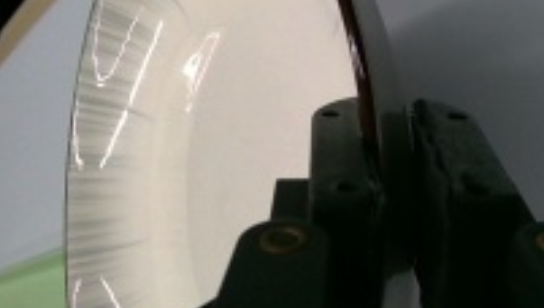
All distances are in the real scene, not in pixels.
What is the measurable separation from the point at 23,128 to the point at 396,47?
1.481 feet

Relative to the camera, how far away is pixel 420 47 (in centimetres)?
18.7

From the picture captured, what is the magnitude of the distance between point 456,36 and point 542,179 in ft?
0.17

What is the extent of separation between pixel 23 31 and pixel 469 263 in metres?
0.62

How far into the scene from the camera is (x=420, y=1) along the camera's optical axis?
18.9 centimetres

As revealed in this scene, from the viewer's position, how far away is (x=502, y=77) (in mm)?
162

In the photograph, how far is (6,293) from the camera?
525 millimetres

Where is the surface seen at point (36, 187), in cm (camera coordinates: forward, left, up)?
(50.2, 18.9, -2.6)

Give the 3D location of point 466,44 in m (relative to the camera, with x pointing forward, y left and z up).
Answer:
(0.173, -0.060, 0.033)

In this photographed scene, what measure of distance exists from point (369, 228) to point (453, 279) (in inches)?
0.47

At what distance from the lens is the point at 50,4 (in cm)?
53.9

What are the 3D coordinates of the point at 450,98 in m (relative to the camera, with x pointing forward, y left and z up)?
(0.176, -0.055, 0.017)

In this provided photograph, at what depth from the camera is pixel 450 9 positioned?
17.9 centimetres

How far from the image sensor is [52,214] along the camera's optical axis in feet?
1.51

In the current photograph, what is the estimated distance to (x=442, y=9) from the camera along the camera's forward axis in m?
0.18

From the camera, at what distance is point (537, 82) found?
0.15 metres
